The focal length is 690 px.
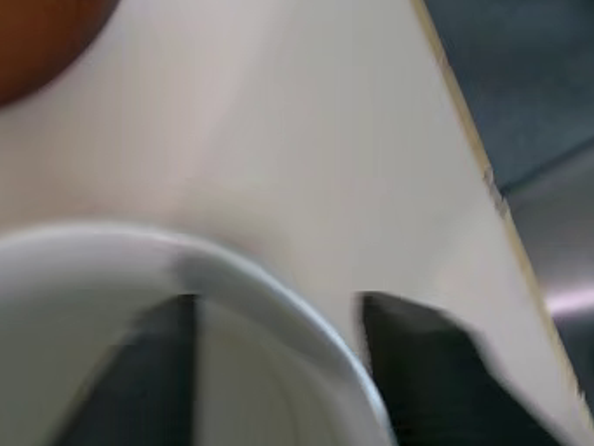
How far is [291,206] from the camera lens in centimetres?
17.7

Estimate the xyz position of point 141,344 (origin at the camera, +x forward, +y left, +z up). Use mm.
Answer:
(76, 18, -14)

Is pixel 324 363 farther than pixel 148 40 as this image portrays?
No

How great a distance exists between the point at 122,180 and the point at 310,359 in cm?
10.6

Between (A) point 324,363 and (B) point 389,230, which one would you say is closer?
(A) point 324,363

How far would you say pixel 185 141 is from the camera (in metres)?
0.18

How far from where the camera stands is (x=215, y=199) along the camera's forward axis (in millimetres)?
177

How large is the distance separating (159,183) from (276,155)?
0.101ft

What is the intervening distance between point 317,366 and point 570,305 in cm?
30.9

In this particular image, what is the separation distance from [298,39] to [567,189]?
223 millimetres

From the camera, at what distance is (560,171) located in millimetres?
371

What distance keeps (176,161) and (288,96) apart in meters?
0.03

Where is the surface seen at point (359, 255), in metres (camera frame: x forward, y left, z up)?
(0.177, -0.015, -0.008)

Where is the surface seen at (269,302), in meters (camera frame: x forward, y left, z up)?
(0.088, 0.004, -0.010)

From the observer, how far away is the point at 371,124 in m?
0.18

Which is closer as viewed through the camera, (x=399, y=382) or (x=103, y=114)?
(x=399, y=382)

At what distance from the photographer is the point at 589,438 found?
0.574 ft

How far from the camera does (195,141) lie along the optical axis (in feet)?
0.58

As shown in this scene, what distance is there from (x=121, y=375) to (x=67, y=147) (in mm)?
118

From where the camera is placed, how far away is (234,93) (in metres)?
0.18

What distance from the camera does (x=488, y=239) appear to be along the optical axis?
180 mm
